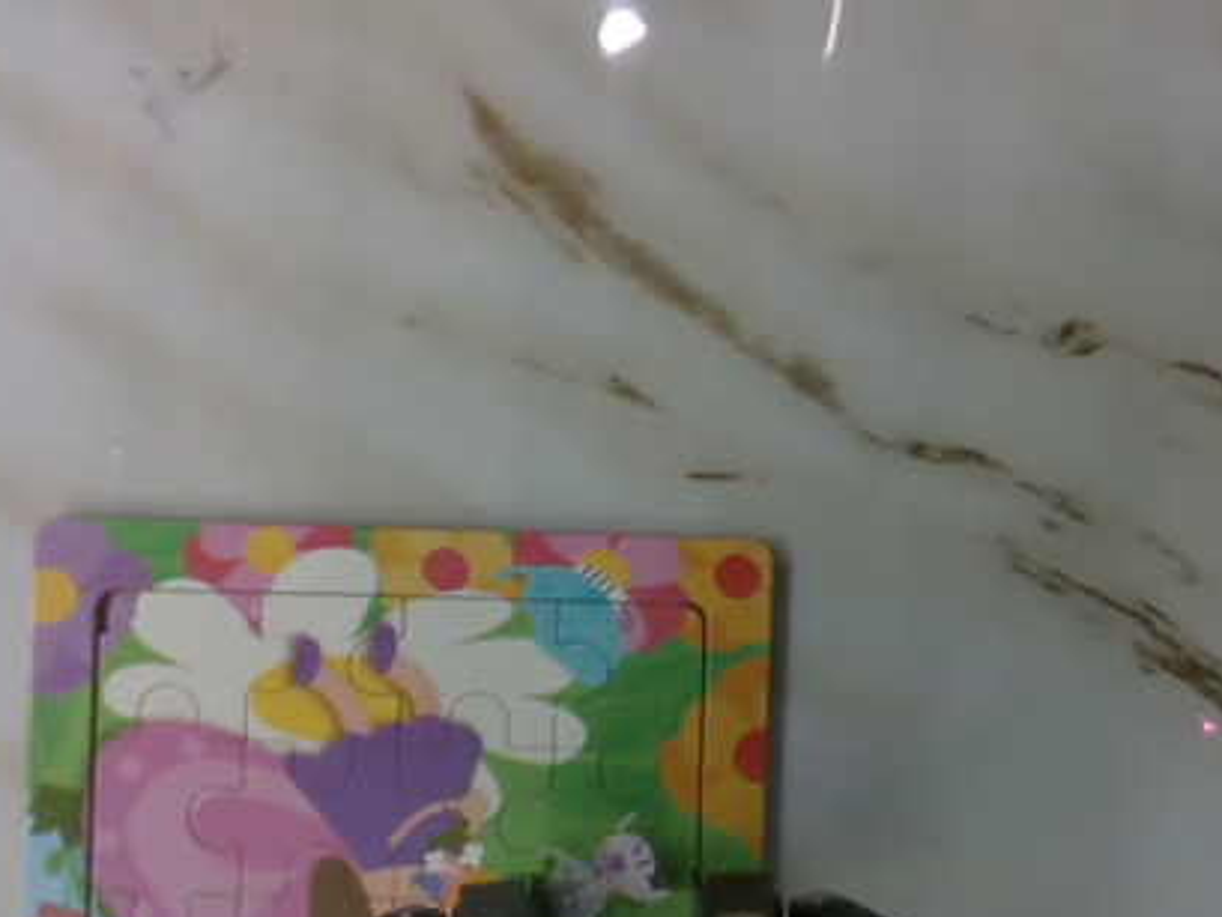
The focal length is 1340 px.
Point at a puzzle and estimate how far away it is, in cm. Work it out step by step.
Pixel: (368, 718)
Endpoints: (31, 794), (763, 813)
Size in the image = sqrt((763 - 31)**2 + (813 - 794)**2) = 732 px
True size ~ 14.7 cm
Distance = focal length * true size / size in the image = 1340 * 14.7 / 732 = 26.9 cm
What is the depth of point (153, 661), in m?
0.271
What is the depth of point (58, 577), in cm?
27.2
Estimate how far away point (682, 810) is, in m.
0.269
